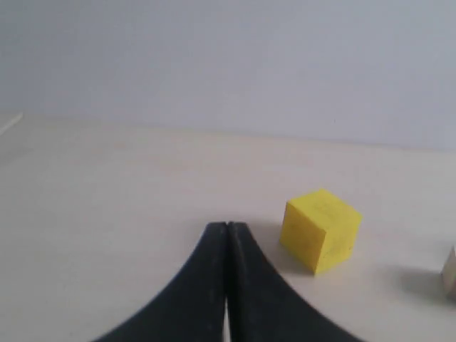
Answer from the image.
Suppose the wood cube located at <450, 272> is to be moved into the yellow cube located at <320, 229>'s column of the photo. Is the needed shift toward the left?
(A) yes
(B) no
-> (A) yes
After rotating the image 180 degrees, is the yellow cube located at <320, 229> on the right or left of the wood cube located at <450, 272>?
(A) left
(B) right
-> (B) right
